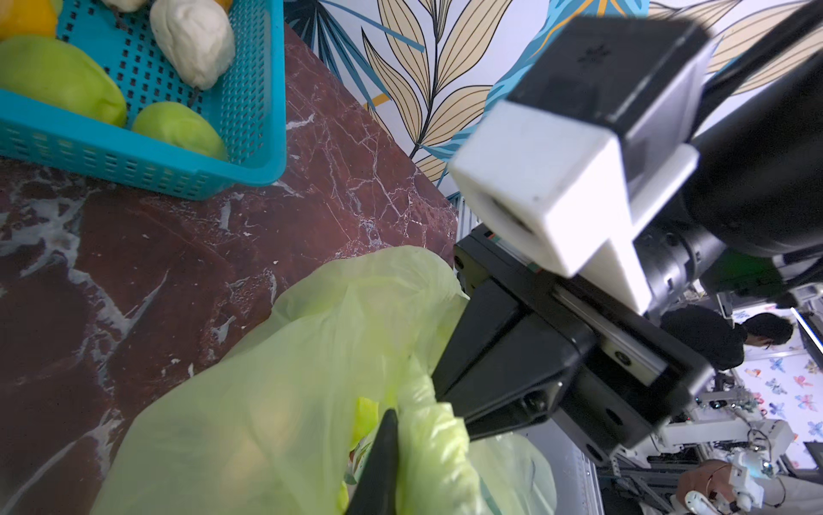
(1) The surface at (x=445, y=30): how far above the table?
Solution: 185 millimetres
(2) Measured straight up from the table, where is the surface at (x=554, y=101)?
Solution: 307 millimetres
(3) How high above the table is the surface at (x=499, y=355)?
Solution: 255 millimetres
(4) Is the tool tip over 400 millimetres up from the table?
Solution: nope
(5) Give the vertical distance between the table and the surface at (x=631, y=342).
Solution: 294 millimetres
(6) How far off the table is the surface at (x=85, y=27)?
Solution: 0 millimetres
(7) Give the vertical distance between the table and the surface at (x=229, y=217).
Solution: 0 millimetres
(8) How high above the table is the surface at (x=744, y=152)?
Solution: 346 millimetres
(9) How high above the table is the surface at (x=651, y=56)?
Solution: 323 millimetres
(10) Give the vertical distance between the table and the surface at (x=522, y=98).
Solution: 302 millimetres
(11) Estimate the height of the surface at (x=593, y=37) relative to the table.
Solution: 318 millimetres
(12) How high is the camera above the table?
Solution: 312 millimetres
